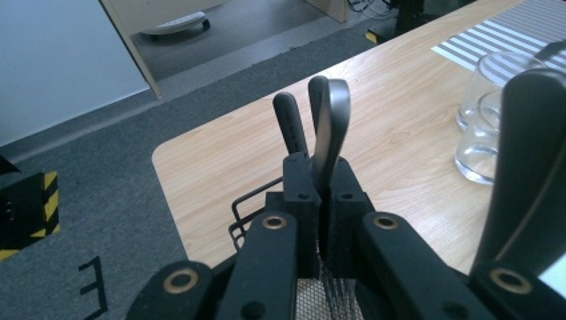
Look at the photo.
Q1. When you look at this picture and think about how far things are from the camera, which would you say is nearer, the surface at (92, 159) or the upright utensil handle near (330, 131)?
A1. the upright utensil handle near (330, 131)

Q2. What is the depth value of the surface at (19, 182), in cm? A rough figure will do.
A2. 119 cm

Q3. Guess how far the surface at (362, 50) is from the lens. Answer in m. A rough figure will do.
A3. 1.54 m

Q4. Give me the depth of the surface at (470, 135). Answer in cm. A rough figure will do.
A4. 31 cm

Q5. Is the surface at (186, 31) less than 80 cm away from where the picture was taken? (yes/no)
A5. no

